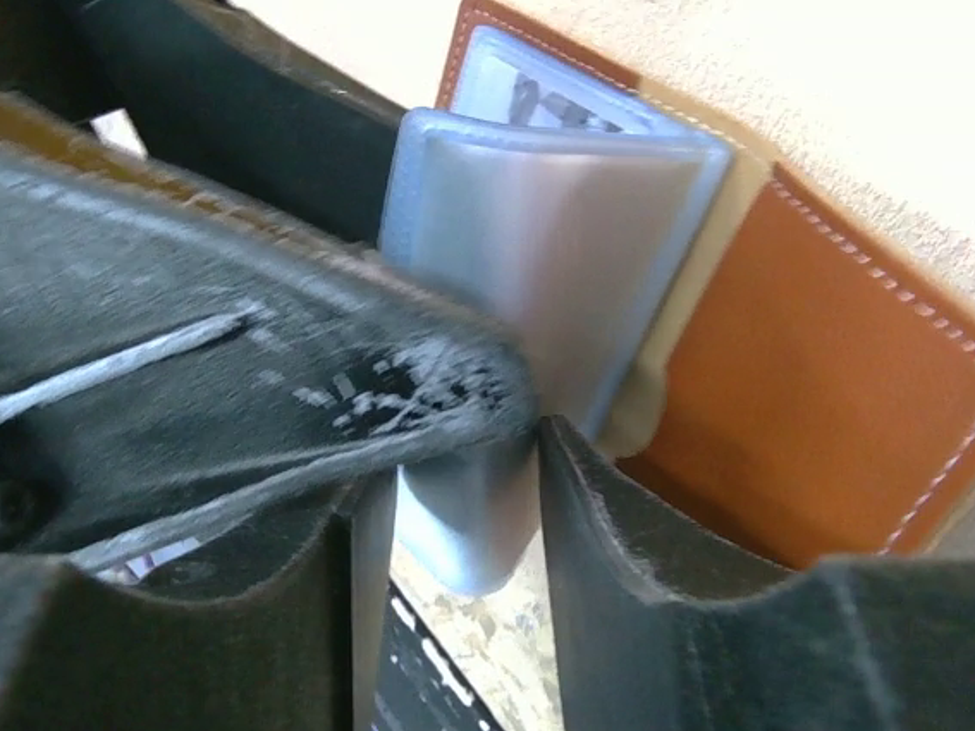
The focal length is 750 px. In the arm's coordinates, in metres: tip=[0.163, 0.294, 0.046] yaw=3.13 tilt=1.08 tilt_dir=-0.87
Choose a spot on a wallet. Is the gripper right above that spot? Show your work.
Wallet: pixel (827, 405)
Going straight down, the gripper lands at: (466, 429)
Error right in the image ≈ 0.056 m
Error up in the image ≈ 0.010 m
Image right, in the arm's axes = (cos(yaw), sin(yaw)) = (cos(3.13), sin(3.13)) = (-1.000, 0.012)
Image up, in the arm's axes = (-sin(yaw), cos(yaw)) = (-0.012, -1.000)
Move = error right × image right + error up × image up = 0.056 × (-1.000, 0.012) + 0.010 × (-0.012, -1.000) = (-0.056, -0.009) m
New position = tip + move = (0.163, 0.294) + (-0.056, -0.009) = (0.107, 0.285) m
Length of the move = √((-0.056)² + (-0.009)²) = 0.057 m
Lined up (within 0.02 m)? 0.057 ≥ 0.02, so no
